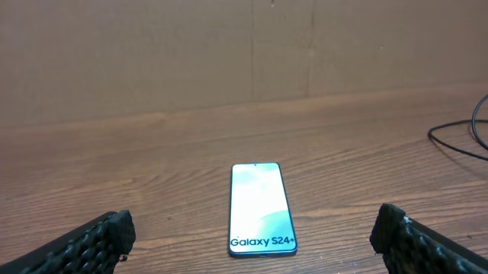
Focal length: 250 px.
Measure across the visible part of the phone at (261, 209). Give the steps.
Physical size ≈ 7.3 cm
Edge pixels: (230, 211), (288, 208)
Size in the image = √((288 - 230)² + (211 - 208)²) = 58 px
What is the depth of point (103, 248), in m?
0.08
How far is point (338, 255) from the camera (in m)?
0.27
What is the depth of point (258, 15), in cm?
55.0
